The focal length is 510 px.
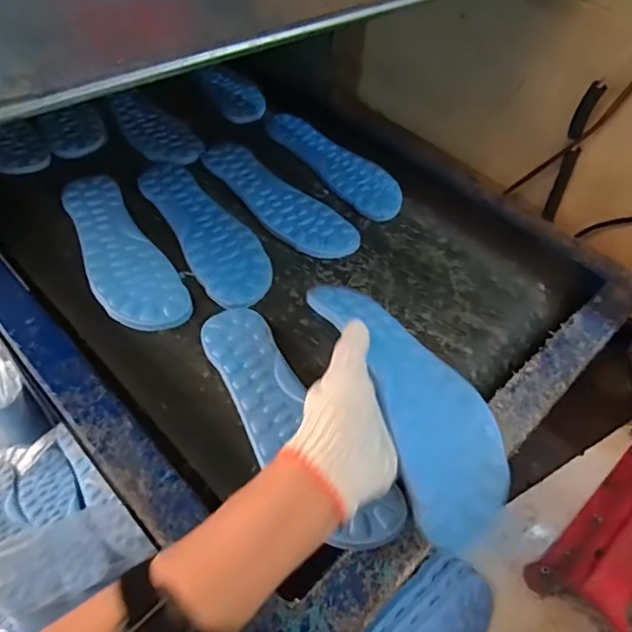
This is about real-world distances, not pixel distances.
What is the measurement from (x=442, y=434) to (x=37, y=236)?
17.74 inches

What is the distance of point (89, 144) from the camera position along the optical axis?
73.4 cm

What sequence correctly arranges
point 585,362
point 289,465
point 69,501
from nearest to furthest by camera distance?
point 289,465, point 585,362, point 69,501

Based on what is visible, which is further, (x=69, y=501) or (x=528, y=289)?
(x=69, y=501)

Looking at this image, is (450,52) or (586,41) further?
(450,52)

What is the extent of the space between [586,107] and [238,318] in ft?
1.469

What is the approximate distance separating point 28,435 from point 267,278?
1.711ft

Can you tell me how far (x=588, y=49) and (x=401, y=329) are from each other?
1.306 ft

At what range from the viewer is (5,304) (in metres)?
0.517

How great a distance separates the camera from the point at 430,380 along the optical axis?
15.78 inches

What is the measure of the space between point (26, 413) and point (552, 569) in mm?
754

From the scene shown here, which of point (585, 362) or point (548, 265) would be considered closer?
point (585, 362)

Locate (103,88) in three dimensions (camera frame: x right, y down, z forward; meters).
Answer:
(-0.100, -0.107, 0.244)

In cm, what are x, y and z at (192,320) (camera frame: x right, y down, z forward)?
(-12.7, 0.5, 52.8)

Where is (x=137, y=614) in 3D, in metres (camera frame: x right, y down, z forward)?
(-0.096, 0.161, 0.274)

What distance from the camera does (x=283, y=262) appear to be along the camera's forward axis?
59.5 cm

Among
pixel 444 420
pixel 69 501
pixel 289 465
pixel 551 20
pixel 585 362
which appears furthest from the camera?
pixel 69 501

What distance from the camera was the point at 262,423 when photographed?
0.452m

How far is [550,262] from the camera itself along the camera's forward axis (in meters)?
0.638

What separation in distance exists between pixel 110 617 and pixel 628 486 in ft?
1.643

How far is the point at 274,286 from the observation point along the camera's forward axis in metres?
0.569

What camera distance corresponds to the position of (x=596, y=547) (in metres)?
0.462

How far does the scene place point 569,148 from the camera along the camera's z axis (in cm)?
62.1
